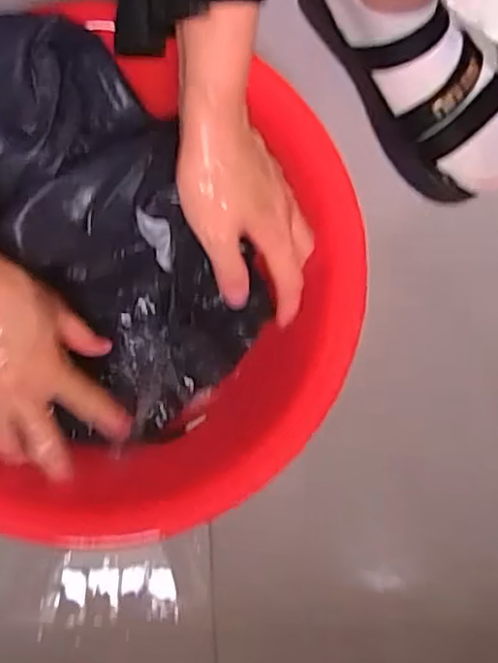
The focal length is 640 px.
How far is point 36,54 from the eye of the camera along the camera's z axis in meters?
0.416

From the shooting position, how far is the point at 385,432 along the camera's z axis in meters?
0.697

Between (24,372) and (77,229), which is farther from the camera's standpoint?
(77,229)

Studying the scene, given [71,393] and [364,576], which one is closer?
[71,393]

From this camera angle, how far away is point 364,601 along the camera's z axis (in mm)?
685

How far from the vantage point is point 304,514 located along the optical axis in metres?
0.725

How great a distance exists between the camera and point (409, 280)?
2.245 feet

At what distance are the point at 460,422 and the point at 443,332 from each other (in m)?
0.083

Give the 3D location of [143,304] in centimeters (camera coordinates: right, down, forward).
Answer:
(-8.8, -2.4, 52.1)

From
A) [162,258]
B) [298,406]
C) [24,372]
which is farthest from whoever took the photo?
[162,258]

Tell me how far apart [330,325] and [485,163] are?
0.222 meters

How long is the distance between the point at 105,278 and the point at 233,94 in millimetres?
212

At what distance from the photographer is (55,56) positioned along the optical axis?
42.3 cm

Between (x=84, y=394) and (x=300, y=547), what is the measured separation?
362 mm

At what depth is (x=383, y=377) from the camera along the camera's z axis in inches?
27.56

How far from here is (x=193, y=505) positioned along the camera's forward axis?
447mm

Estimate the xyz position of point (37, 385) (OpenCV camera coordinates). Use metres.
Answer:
(-0.144, 0.035, 0.421)

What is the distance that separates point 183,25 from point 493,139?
31.7 cm

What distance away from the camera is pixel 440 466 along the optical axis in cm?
66.4

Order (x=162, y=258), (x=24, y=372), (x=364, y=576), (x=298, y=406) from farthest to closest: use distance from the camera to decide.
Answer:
(x=364, y=576) > (x=162, y=258) > (x=298, y=406) > (x=24, y=372)

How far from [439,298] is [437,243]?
0.173 feet

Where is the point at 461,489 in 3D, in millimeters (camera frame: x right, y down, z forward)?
(182, 136, 650)
